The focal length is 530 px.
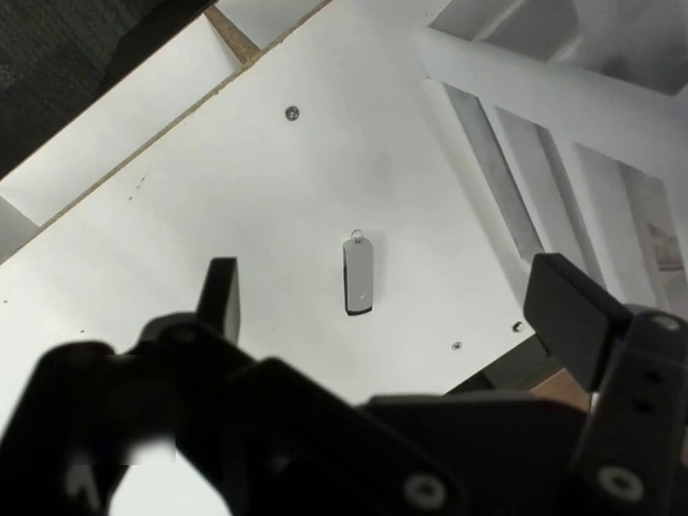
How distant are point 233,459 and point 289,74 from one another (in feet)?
0.735

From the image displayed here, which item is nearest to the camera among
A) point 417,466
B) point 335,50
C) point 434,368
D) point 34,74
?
point 417,466

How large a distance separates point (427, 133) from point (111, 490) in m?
0.270

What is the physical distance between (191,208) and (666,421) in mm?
258

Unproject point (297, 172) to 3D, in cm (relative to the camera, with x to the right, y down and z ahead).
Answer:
(-2.7, -4.9, 30.3)

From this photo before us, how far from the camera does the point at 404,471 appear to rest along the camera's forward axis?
0.071 meters

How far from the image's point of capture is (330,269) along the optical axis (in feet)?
1.107

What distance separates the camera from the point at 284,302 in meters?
0.341

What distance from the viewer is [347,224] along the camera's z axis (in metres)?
0.326

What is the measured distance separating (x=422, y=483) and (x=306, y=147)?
0.248 meters

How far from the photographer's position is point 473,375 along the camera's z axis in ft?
1.369

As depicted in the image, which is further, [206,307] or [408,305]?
[408,305]

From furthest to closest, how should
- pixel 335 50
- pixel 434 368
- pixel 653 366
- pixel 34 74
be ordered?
pixel 34 74, pixel 434 368, pixel 335 50, pixel 653 366

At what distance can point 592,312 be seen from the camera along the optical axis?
5.32 inches

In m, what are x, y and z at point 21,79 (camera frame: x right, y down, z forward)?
(-0.544, -0.302, 0.855)

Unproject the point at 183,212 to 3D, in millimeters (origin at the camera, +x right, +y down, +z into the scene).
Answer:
(-93, -26, 298)

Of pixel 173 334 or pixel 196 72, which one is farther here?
pixel 196 72

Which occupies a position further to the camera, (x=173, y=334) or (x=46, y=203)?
(x=46, y=203)

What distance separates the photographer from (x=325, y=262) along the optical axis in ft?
1.096

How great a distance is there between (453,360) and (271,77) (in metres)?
0.245

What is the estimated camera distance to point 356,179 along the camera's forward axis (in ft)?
1.029

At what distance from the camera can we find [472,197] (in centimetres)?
33.9

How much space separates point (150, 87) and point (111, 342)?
0.918ft
